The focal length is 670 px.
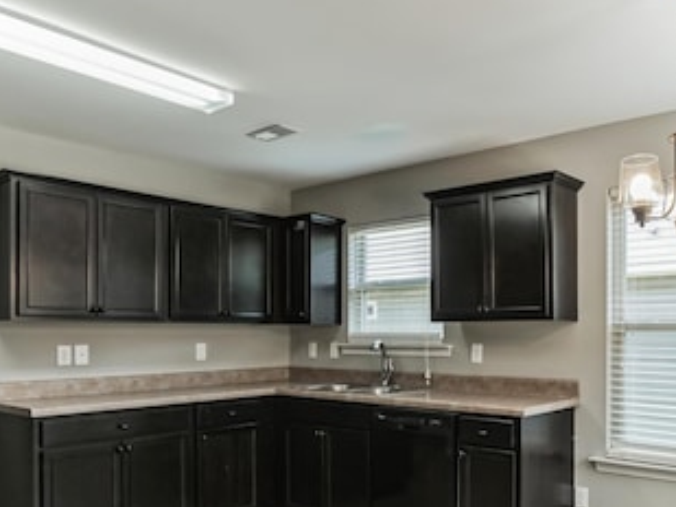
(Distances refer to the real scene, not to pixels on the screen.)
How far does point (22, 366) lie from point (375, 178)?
2.56 metres

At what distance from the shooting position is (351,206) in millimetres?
5160

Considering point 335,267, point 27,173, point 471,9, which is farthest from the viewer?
point 335,267

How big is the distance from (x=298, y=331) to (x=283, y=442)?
1.17m

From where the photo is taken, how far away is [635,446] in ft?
11.0

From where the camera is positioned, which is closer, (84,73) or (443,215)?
(84,73)

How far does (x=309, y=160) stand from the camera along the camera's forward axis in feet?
15.6

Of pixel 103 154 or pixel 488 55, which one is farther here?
pixel 103 154

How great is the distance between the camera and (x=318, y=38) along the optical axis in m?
2.89

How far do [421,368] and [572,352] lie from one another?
1.16 meters

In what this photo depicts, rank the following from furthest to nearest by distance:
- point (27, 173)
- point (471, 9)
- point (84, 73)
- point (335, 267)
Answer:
point (335, 267) > point (27, 173) > point (84, 73) > point (471, 9)

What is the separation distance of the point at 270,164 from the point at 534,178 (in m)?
2.02

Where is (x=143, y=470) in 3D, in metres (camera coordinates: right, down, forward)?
(-1.09, 1.25, 3.91)

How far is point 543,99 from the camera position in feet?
11.1

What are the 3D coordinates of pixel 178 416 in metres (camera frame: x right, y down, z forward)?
(-0.93, 0.99, 4.10)

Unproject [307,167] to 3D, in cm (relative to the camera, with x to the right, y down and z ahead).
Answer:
(-18, -59, 493)

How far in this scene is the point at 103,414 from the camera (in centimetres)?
380

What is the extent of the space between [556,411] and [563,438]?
7.0 inches

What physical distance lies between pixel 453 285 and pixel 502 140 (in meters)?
0.94

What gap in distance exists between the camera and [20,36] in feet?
9.55

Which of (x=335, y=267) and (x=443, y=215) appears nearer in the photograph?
(x=443, y=215)

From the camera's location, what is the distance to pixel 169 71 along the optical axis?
10.7 feet

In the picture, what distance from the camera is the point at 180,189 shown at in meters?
5.03
